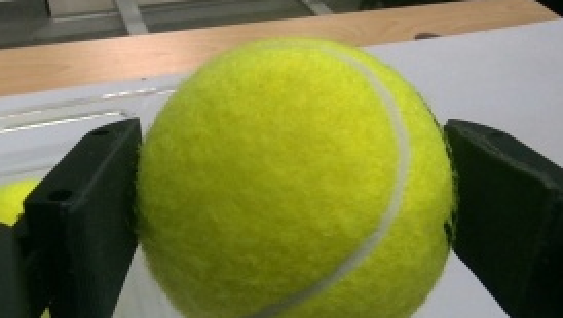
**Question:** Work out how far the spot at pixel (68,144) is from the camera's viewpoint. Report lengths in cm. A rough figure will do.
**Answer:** 31 cm

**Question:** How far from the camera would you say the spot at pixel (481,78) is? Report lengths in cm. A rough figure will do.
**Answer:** 46 cm

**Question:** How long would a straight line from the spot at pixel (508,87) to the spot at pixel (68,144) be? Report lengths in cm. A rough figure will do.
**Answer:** 41 cm

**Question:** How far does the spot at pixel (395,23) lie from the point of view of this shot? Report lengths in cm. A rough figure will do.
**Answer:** 57 cm

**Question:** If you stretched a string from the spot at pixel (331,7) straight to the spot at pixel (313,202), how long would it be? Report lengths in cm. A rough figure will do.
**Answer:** 206 cm

